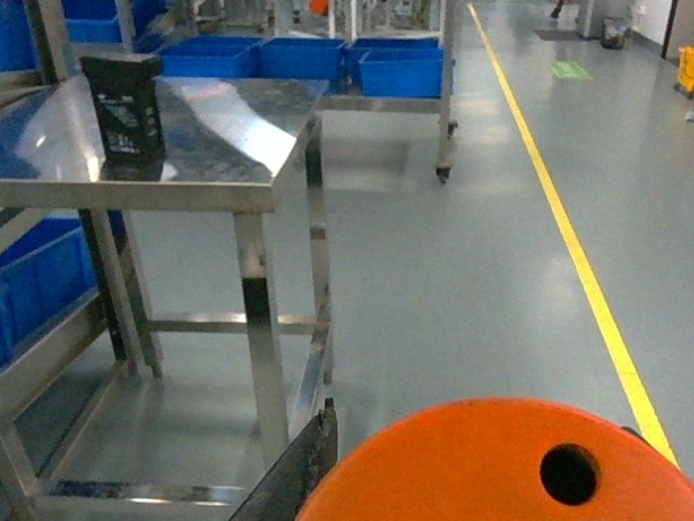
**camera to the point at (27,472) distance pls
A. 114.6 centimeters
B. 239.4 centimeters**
A.

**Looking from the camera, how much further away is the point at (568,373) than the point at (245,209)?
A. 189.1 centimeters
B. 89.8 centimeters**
B.

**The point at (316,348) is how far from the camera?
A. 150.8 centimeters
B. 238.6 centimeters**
A.

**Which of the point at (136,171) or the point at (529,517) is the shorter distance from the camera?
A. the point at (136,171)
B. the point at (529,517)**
B.

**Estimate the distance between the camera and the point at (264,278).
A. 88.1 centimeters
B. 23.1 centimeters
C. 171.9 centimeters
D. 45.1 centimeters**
A.

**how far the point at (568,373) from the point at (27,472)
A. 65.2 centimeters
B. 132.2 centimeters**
B.

